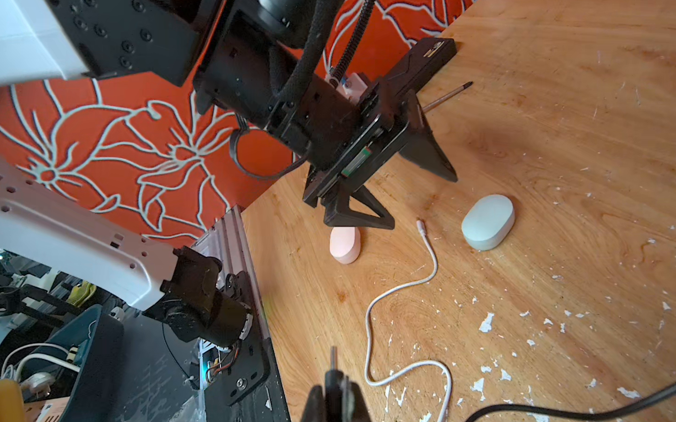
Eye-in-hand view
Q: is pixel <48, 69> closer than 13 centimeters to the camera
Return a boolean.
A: False
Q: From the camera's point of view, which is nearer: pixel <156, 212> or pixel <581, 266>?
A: Closer: pixel <581, 266>
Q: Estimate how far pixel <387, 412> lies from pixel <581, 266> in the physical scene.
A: Estimated: 22.0 centimeters.
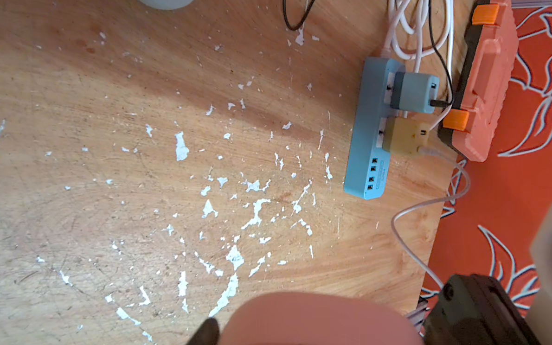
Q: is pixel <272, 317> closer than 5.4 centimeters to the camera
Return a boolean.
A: False
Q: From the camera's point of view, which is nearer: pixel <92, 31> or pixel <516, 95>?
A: Closer: pixel <92, 31>
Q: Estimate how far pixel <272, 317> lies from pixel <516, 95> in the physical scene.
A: Estimated: 83.5 centimeters.
